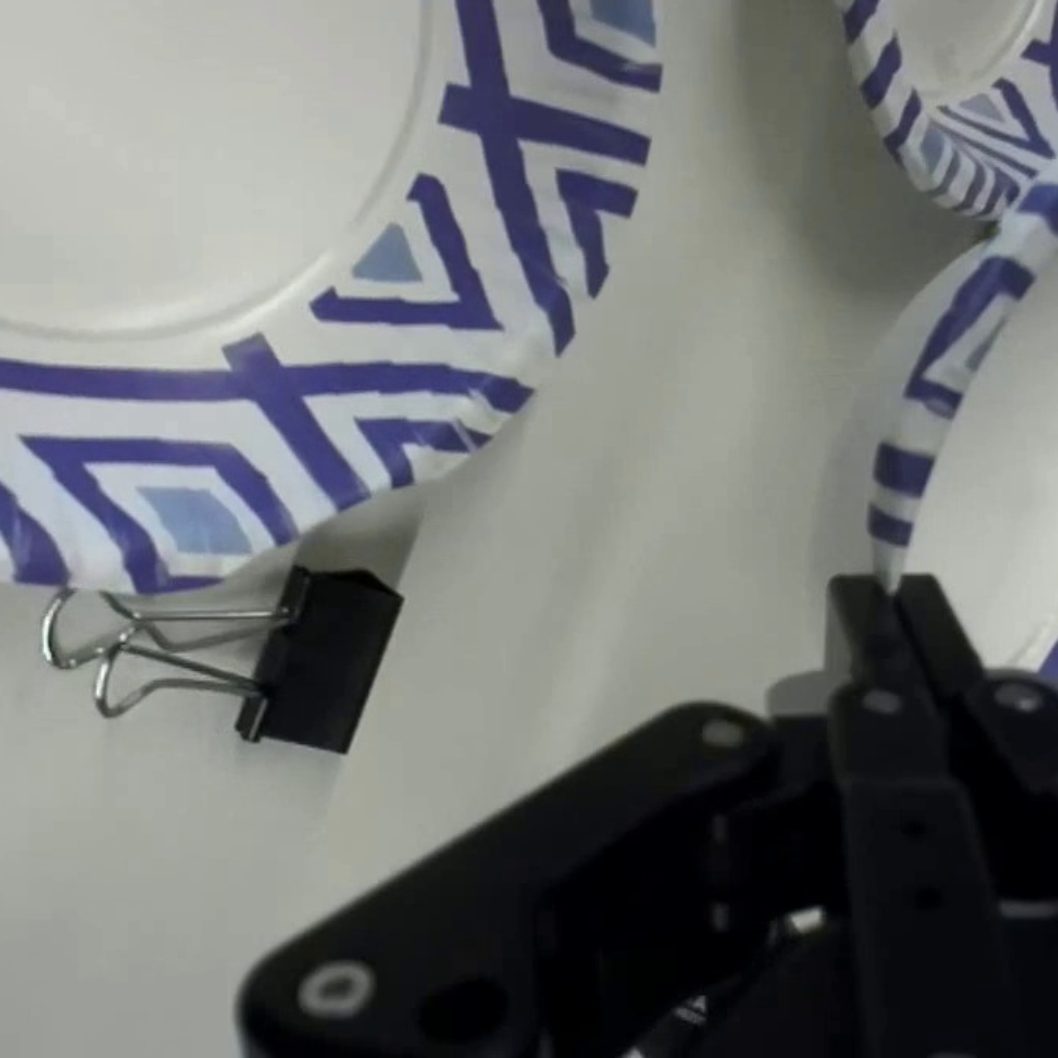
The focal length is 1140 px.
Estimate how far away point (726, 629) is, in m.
0.305
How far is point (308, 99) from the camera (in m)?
0.184
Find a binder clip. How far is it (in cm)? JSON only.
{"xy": [326, 626], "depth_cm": 20.8}
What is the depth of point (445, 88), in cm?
19.4
